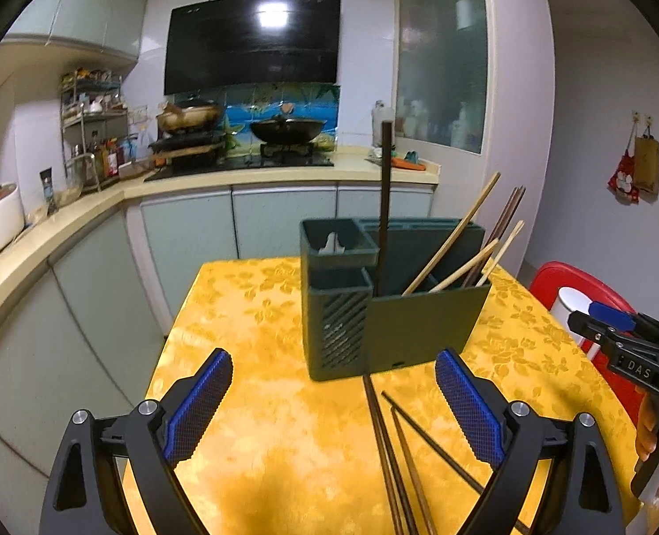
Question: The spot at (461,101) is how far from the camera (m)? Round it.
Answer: Maybe 0.73 m.

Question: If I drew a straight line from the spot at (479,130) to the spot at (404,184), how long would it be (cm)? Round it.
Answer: I'd say 36 cm.

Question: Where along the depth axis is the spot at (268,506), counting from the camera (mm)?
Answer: Its depth is about 160 mm.

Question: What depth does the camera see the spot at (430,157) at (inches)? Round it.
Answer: I'd say 39 in.

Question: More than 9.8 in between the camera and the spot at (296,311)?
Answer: Yep.

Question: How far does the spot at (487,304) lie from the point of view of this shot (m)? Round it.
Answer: Maybe 0.42 m.

